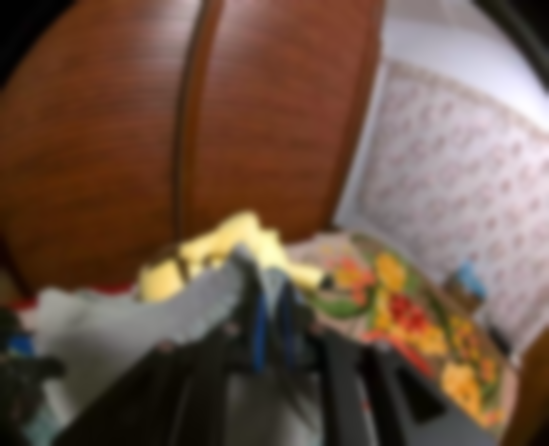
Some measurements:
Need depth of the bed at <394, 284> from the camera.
About 26.3in.
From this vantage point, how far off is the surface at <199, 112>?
About 22.2in.
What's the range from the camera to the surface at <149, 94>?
About 18.1in.
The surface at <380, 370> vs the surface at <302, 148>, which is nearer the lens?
The surface at <380, 370>.
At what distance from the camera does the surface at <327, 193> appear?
About 46.1in.
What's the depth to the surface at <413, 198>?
About 56.2in.
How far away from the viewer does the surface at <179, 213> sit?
About 29.3in.
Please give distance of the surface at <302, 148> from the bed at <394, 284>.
About 26.8in.
